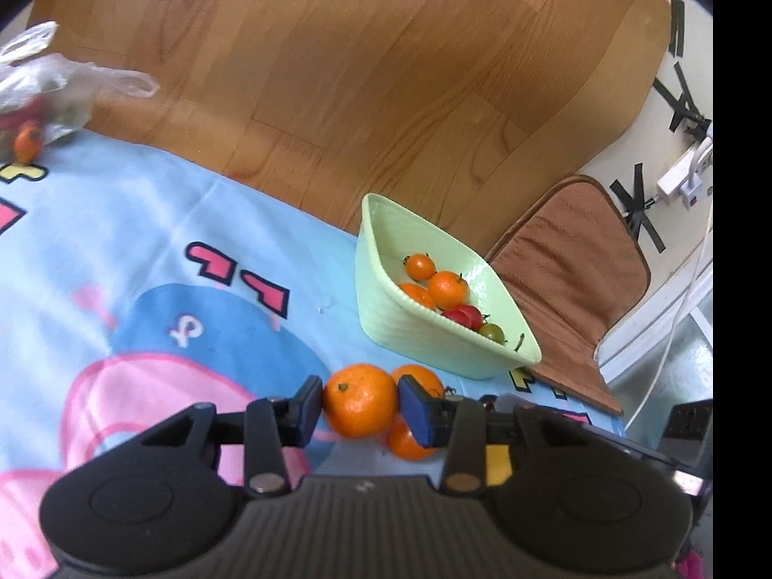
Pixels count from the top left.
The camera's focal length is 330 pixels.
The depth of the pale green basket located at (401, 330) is 21.2 centimeters.
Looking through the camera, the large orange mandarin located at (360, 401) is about 13.9 centimeters away.
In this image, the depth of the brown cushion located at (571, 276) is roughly 42.3 centimeters.
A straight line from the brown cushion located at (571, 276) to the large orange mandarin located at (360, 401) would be 42.7 centimeters long.
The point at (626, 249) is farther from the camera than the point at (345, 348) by 18.2 centimeters.
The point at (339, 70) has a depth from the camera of 25.5 centimeters.
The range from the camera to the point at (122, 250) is 15.8 centimeters.
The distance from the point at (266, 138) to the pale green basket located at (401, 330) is 24.4 centimeters.
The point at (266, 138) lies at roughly 30.3 centimeters from the camera.
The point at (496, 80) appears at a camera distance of 25.0 centimeters.
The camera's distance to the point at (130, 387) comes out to 11.7 centimeters.
